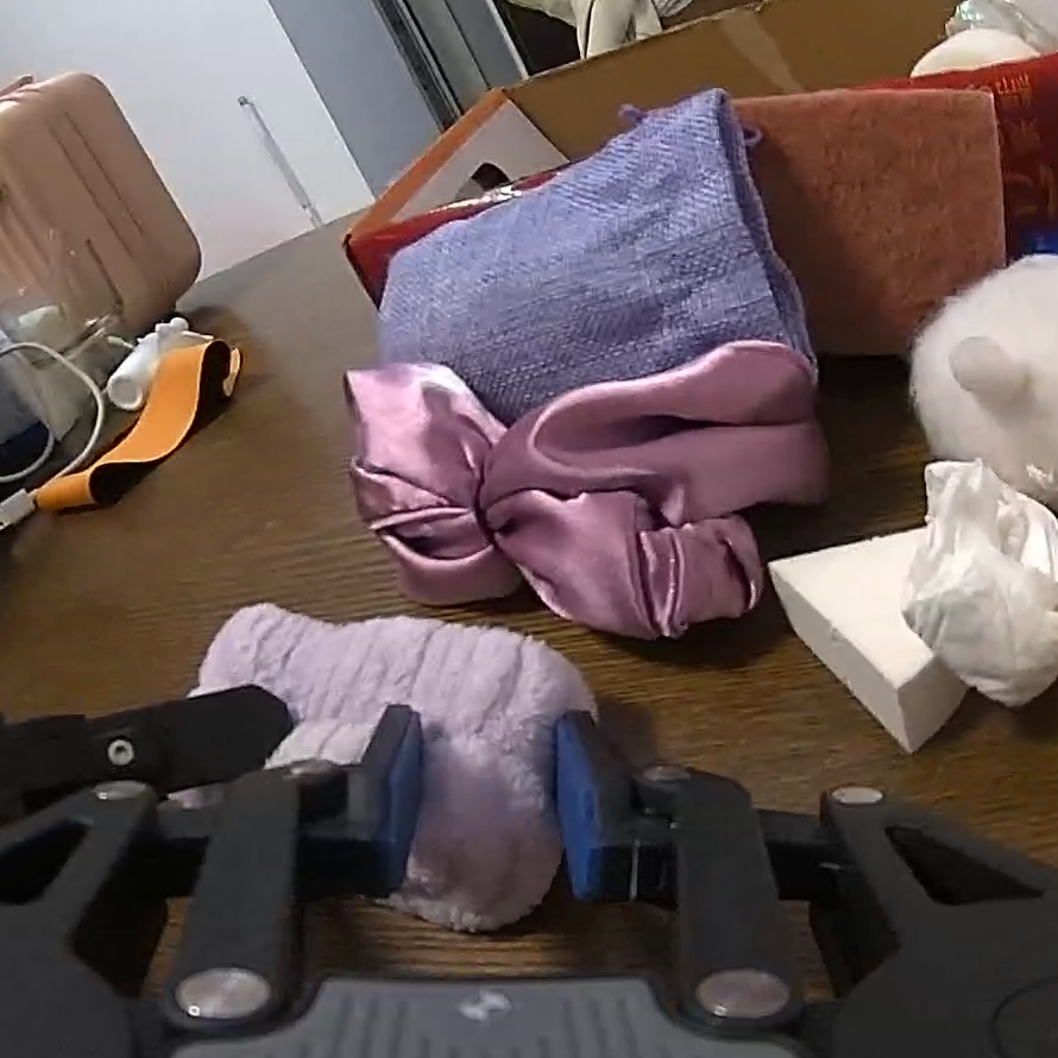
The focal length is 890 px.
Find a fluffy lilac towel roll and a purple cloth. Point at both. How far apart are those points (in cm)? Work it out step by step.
Fluffy lilac towel roll: at (487, 696), depth ≈ 14.0 cm
Purple cloth: at (613, 497), depth ≈ 17.8 cm
Offset across the image ≈ 4.2 cm
Depth offset = 17.8 - 14.0 = 3.8 cm
Distance = sqrt(offset across the image^2 + depth offset^2) = sqrt(4.2^2 + 3.8^2) = 5.7 cm
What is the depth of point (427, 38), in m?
3.576
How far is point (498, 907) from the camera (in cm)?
13.2
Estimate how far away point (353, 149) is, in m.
2.676
